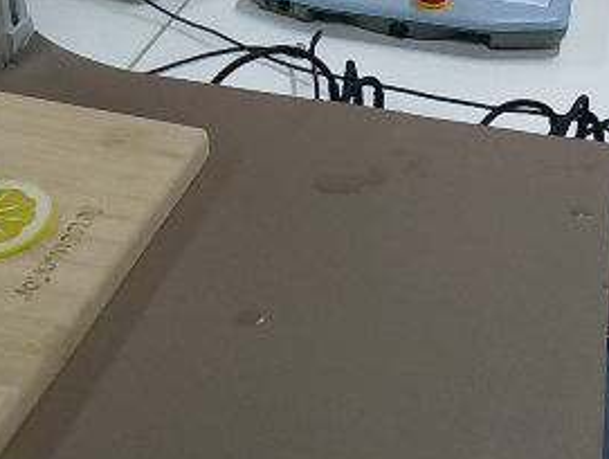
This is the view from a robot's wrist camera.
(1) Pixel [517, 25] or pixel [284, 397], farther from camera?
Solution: pixel [517, 25]
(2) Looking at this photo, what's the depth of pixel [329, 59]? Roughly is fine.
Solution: 898 millimeters
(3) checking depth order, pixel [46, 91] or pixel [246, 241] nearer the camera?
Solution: pixel [246, 241]
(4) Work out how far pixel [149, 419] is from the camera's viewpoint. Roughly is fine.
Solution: 437 millimeters
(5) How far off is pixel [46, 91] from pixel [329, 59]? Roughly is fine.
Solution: 324 millimeters
